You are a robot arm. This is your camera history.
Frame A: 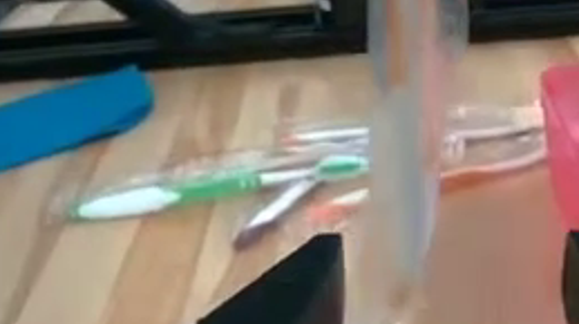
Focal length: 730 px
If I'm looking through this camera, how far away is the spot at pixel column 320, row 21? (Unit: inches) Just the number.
25.4
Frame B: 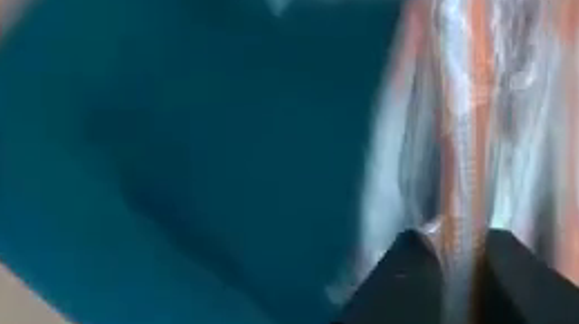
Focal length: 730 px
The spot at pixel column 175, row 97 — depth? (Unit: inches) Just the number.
9.1
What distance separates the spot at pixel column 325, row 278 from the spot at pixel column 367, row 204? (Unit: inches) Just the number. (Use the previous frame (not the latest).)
13.5
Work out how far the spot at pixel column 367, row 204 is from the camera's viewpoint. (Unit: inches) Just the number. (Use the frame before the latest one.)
17.0
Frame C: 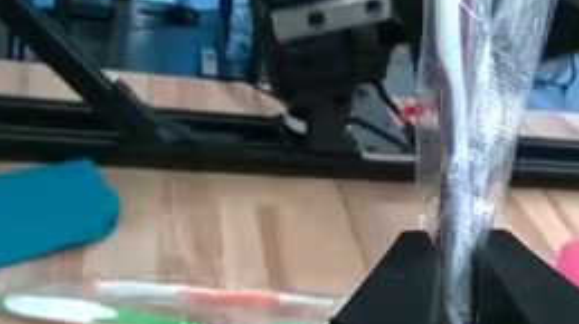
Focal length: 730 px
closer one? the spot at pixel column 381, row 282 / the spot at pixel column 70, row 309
spot at pixel column 381, row 282
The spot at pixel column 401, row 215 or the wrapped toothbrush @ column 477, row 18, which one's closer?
wrapped toothbrush @ column 477, row 18
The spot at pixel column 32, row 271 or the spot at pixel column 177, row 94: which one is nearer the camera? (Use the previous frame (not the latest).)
spot at pixel column 32, row 271
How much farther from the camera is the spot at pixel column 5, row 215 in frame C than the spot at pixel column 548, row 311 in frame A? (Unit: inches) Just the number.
6.9
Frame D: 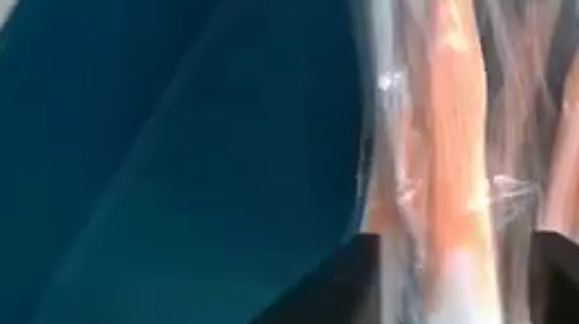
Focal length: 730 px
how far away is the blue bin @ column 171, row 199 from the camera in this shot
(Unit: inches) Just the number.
7.1
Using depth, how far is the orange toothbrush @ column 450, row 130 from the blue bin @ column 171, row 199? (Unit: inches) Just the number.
3.2
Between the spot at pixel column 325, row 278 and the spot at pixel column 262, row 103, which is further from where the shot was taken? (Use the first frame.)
spot at pixel column 262, row 103
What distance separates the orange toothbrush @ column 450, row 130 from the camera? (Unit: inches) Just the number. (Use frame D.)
4.9
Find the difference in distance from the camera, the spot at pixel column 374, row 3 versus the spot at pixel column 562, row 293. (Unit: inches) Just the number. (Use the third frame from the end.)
5.5
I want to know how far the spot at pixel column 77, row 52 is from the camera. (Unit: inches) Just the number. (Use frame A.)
25.5
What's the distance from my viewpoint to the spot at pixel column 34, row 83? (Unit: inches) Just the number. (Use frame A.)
25.5
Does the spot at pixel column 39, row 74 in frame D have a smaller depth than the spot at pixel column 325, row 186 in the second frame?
Yes
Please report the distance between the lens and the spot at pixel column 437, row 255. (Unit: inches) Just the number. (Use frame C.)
3.8
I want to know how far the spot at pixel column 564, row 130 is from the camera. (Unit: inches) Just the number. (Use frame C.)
30.5
